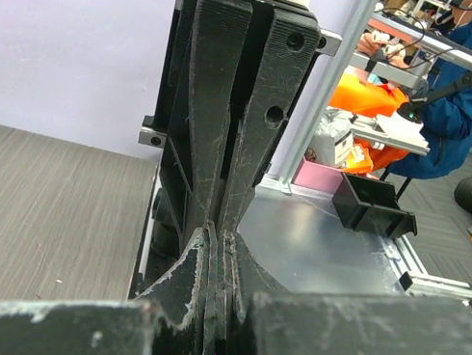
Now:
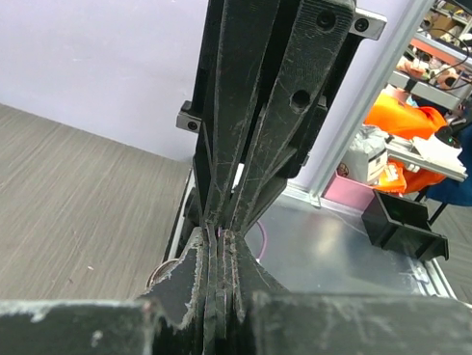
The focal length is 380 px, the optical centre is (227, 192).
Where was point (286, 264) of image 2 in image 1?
[261, 256]
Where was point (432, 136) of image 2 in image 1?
[394, 113]
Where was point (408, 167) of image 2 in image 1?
[374, 145]
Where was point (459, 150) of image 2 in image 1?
[421, 125]
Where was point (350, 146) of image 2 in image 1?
[315, 130]
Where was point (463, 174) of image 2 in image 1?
[426, 148]
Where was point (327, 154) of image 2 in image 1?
[293, 141]
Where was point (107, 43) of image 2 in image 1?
[56, 41]
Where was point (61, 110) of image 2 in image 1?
[13, 114]
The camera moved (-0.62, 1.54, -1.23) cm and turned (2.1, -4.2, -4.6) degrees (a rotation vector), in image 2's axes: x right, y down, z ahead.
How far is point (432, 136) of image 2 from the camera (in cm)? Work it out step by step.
Same point in image 1: (394, 113)
Lens distortion: small
With the camera's turn undone = (394, 113) rotated by (-2.1, 4.2, 4.6) degrees = (433, 140)
Disparity in y = 140 - 136 = 4 px, too small to triangulate
Estimated depth: about 132.7 cm
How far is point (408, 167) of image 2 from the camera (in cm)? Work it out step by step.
Same point in image 1: (374, 145)
Lens distortion: small
With the camera's turn undone = (374, 145) rotated by (-2.1, 4.2, 4.6) degrees = (409, 171)
Disparity in y = 171 - 167 = 4 px, too small to triangulate
Estimated depth: about 129.4 cm
